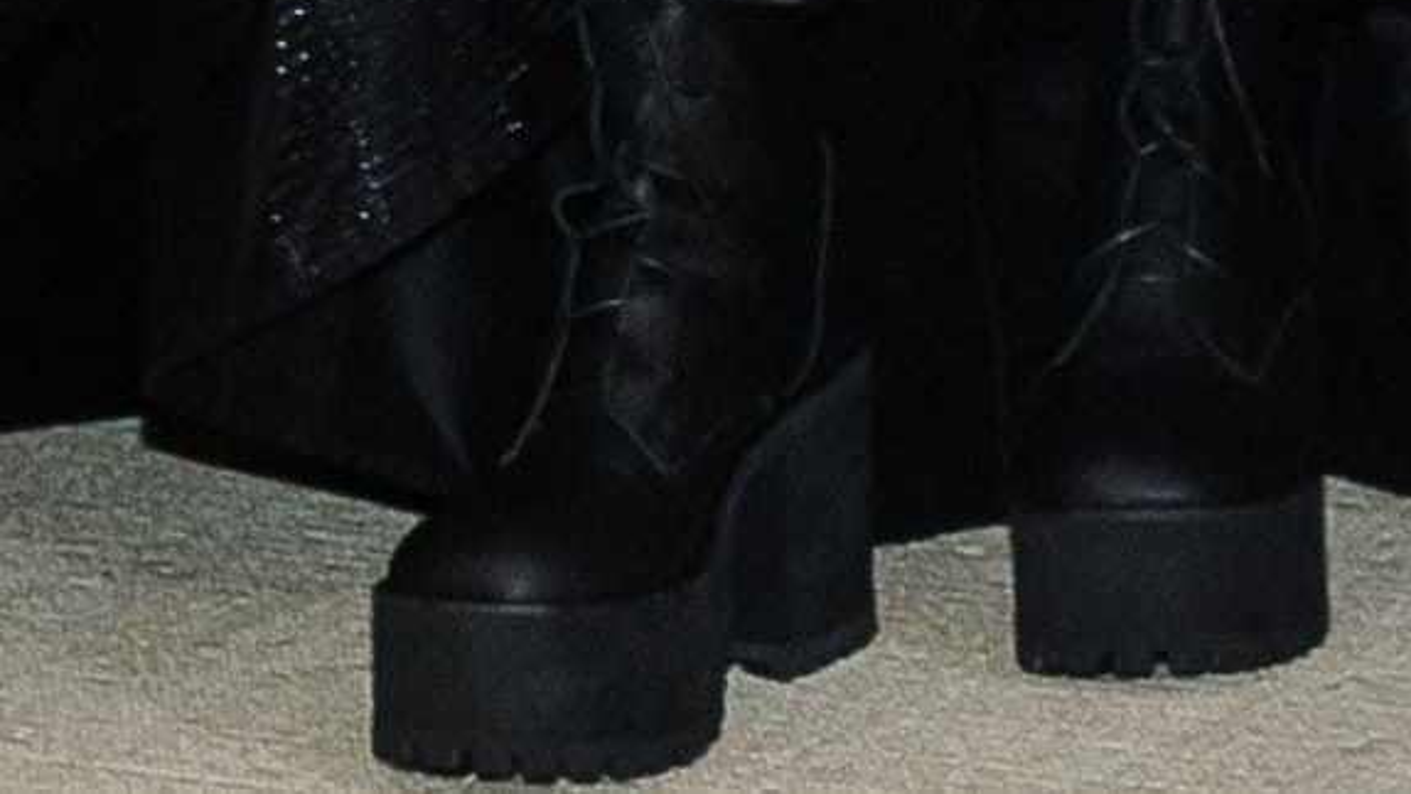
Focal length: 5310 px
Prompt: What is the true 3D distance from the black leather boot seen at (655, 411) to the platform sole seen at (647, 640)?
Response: 0.08 meters

